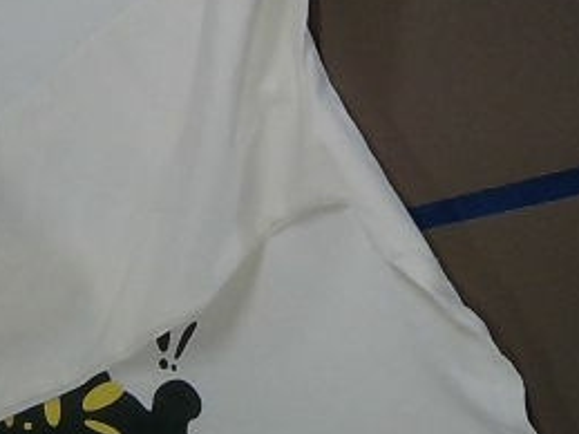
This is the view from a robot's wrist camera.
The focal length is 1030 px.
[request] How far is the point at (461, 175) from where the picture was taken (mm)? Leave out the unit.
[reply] 400
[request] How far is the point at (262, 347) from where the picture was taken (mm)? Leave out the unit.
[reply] 453
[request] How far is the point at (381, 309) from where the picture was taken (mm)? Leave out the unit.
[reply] 419
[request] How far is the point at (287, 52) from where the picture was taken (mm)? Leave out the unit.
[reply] 436
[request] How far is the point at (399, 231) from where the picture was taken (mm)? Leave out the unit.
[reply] 400
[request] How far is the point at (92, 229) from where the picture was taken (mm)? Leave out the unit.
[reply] 500
